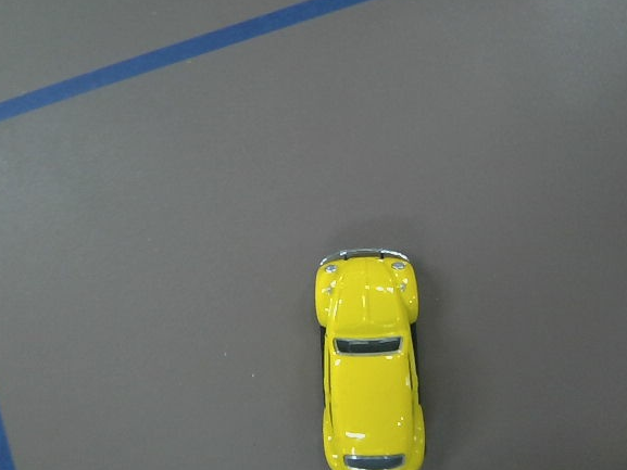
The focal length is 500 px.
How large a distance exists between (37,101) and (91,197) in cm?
5.7

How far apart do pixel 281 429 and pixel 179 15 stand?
215mm

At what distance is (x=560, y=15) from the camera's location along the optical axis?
0.797ft

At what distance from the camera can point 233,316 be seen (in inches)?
10.05

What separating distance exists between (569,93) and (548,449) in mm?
173

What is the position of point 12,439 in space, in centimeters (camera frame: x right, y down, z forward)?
(-15.6, 10.6, 26.3)

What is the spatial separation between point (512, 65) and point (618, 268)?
0.111 meters

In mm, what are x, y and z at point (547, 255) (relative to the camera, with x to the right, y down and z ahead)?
(114, 10, 244)

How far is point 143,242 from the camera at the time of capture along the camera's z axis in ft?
0.851

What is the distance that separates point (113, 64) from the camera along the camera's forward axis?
259 mm

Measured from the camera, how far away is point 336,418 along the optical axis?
8.50 inches

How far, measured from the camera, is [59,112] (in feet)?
0.860

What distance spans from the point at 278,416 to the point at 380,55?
187 mm

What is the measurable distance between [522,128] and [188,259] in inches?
7.01

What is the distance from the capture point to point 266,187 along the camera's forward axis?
0.834 ft

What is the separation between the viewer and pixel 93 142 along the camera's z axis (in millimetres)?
261

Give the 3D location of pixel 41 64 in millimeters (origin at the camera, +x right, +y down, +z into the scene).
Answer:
(-141, -88, 262)

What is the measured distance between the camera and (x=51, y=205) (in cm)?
26.3
